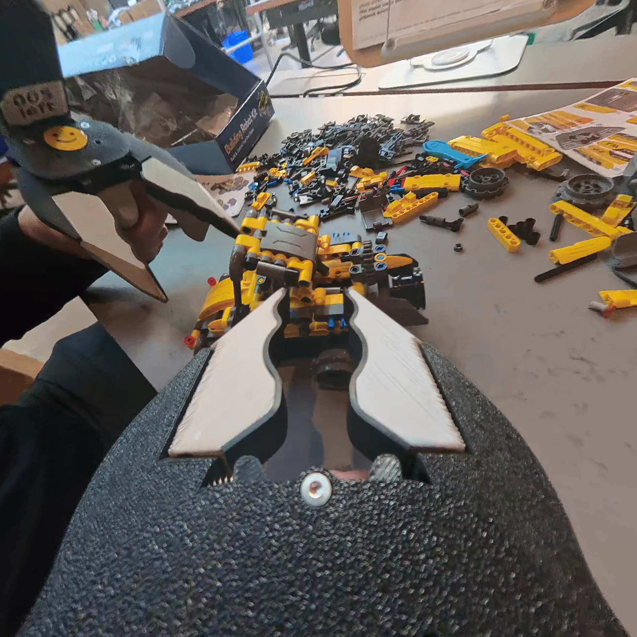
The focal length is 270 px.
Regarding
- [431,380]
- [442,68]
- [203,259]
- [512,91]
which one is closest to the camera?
[431,380]

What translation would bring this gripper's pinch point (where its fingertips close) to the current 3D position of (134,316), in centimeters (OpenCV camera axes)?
(-20.5, 1.2, 14.5)

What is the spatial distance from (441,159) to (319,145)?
18.2 centimetres

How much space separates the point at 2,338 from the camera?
0.308m

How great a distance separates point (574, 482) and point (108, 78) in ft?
2.409

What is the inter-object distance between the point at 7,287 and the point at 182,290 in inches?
6.62

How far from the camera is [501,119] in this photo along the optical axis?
0.305 metres

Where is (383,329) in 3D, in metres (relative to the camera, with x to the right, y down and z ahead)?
(0.025, 0.004, 0.103)

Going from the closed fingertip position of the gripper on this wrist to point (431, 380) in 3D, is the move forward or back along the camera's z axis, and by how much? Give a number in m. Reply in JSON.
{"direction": "back", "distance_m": 0.072}

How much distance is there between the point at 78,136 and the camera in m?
0.204

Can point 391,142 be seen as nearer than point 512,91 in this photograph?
Yes

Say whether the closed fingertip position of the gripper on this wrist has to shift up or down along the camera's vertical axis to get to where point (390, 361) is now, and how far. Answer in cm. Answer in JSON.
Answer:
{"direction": "down", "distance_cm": 2.8}

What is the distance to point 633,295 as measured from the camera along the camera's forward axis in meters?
0.174

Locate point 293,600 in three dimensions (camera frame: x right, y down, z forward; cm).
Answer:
(-0.4, 4.1, 3.9)

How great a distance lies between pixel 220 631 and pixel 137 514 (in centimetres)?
2.6

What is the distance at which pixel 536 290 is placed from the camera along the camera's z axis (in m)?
0.199

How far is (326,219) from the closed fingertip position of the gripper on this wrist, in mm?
189

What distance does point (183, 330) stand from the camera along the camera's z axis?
26.7 centimetres

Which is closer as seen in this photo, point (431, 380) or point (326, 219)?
point (431, 380)

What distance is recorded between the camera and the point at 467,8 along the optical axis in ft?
1.176

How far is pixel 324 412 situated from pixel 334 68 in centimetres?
82.0

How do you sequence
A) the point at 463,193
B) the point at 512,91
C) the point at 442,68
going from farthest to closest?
the point at 442,68 → the point at 512,91 → the point at 463,193

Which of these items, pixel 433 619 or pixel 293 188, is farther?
pixel 293 188

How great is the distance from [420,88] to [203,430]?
0.615 meters

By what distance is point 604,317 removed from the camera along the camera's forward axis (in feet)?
0.578

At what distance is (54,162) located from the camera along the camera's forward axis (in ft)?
0.625

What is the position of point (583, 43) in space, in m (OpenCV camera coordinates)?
(0.403, -0.418, 0.406)
